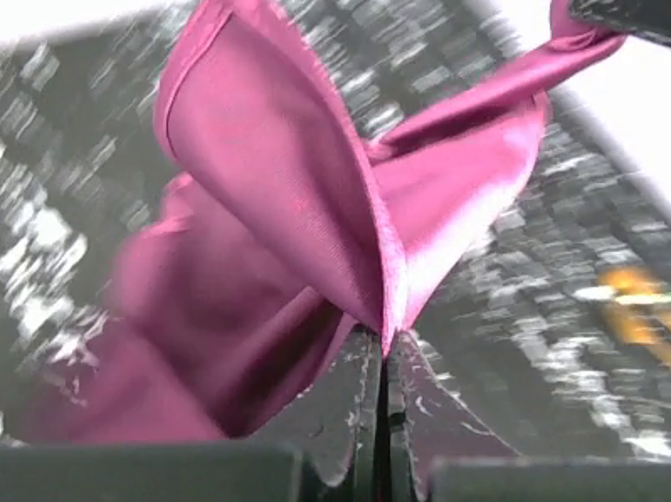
Question: Depth ordering question: the cloth located at (313, 235) in front of pixel (547, 331) relative to the camera?
Answer: Yep.

Question: Please give distance of the cloth located at (313, 235) from pixel (140, 47). Answer in millimetres.
Answer: Approximately 530 mm.

Question: What's the camera depth reading for pixel (140, 47), in millimetres?
Answer: Approximately 622 mm.

Question: What's the camera depth reading for pixel (132, 74), in millimetres?
Answer: Approximately 605 mm.

